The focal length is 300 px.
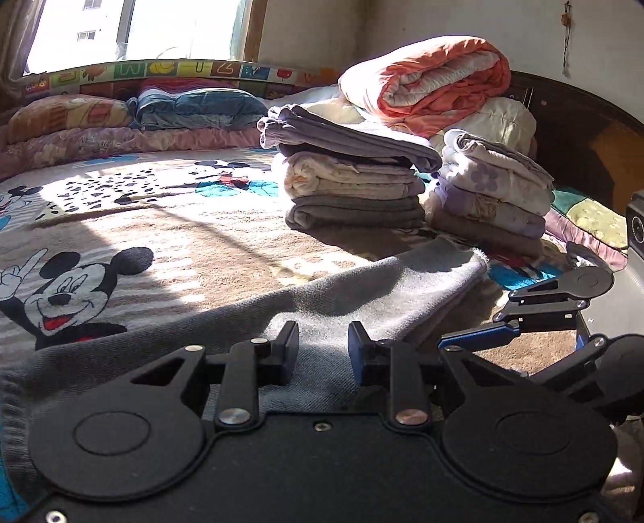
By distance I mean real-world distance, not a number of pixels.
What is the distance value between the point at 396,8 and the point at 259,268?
1929mm

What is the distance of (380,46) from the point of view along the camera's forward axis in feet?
4.968

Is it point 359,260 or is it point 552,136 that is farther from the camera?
point 552,136

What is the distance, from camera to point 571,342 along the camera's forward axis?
25.6 centimetres

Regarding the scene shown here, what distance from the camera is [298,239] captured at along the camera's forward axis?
39.6 cm

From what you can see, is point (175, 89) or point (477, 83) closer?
point (477, 83)

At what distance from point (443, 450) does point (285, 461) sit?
0.103 ft

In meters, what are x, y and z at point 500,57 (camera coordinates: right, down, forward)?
(0.636, -0.723, 0.748)

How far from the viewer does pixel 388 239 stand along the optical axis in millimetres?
445

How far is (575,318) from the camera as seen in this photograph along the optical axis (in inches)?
5.40

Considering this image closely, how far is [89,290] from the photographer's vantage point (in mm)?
227

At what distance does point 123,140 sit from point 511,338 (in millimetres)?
1151

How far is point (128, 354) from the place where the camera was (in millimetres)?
141

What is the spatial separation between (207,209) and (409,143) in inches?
13.13

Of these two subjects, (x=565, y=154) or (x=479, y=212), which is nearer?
(x=479, y=212)

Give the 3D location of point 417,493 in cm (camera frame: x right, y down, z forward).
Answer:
(1.6, 4.1, 3.9)

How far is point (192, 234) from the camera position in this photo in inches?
14.27
